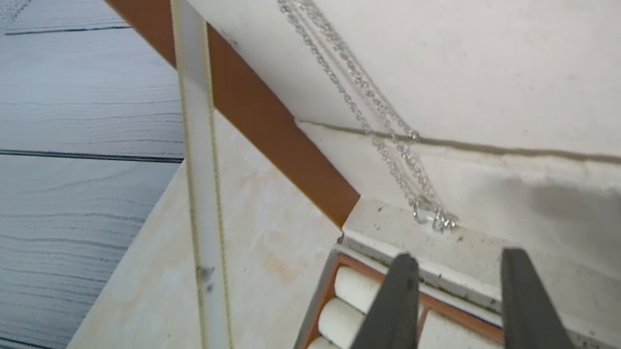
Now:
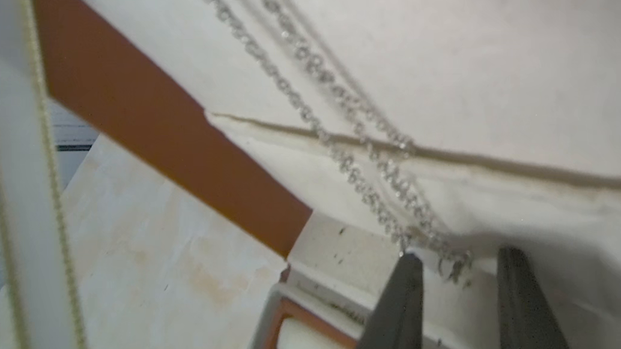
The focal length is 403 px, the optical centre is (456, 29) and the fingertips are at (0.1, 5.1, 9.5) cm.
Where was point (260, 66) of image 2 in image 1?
[336, 87]
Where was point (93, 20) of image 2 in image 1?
[237, 59]
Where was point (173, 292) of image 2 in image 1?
[251, 273]
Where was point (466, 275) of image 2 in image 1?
[458, 232]
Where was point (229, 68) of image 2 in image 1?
[315, 89]
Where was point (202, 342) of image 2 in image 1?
[273, 309]
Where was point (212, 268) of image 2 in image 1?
[281, 255]
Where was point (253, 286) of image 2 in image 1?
[313, 266]
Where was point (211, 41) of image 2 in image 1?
[308, 73]
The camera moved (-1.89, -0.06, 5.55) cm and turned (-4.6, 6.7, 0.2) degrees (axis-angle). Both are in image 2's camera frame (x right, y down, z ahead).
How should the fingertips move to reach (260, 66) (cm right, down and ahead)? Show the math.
Match in image 1: (336, 87)
Lens distortion: small
With the camera's turn undone = (336, 87) rotated by (4.6, -6.7, -0.2) degrees = (284, 57)
Shift in x = 284 - 260 = 24 px
Pixels from centre = 284 - 456 = -172 px
Depth = (focal length × move right - pixels from centre × move ahead) / shift = (403 × (-1.89) - (-172) × 5.55) / 24 = (-761.67 - (-954.6)) / 24 = 192.93 / 24 = 8.0 cm
Right of the camera = (x - centre x) × depth / focal length = (260 - 456) × 8.0 / 403 = -3.9 cm
Down from the camera = (y - centre y) × depth / focal length = (66 - 29) × 8.0 / 403 = 0.7 cm
Offset = (right, down, depth) - fingertips = (-3.9, 0.7, 8.0) - (0.1, 5.1, 9.5) = (-4.0, -4.4, -1.5) cm
Would closing now pinch that exact spot? no
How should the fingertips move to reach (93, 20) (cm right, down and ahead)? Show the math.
Match in image 1: (237, 59)
Lens distortion: small
With the camera's turn undone = (237, 59) rotated by (4.6, -6.7, -0.2) degrees = (172, 28)
Shift in x = 172 - 93 = 79 px
Pixels from centre = 172 - 456 = -284 px
Depth = (focal length × move right - pixels from centre × move ahead) / shift = (403 × (-1.89) - (-284) × 5.55) / 79 = (-761.67 - (-1576.2)) / 79 = 814.53 / 79 = 10.3 cm
Right of the camera = (x - centre x) × depth / focal length = (93 - 456) × 10.3 / 403 = -9.3 cm
Down from the camera = (y - centre y) × depth / focal length = (20 - 29) × 10.3 / 403 = -0.2 cm
Offset = (right, down, depth) - fingertips = (-9.3, -0.2, 10.3) - (0.1, 5.1, 9.5) = (-9.4, -5.3, 0.8) cm
Would closing now pinch that exact spot? no
